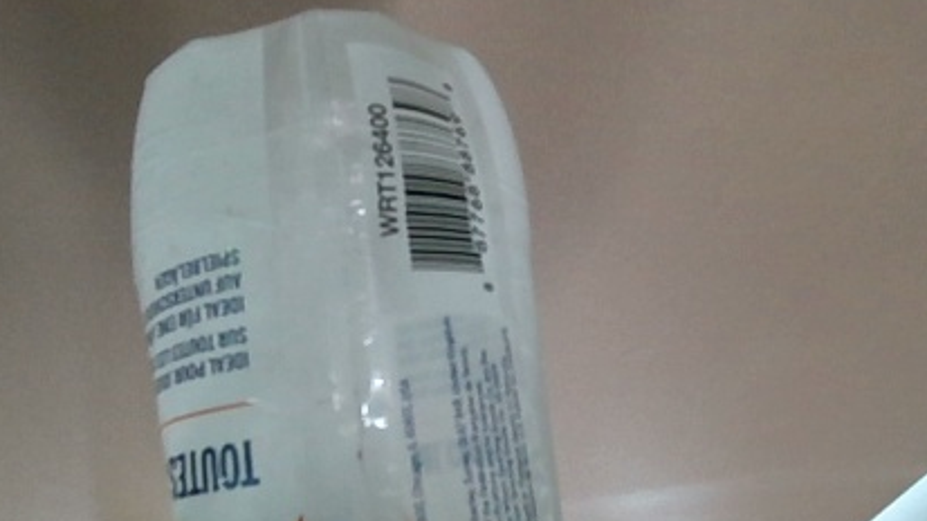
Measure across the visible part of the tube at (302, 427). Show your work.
Physical size ≈ 5.5 cm
Edge pixels: (163, 442), (542, 402)
Apparent size = √((542 − 163)² + (442 − 402)²) = 381 px
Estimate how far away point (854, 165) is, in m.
0.303
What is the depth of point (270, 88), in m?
0.125
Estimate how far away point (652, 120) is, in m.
0.266
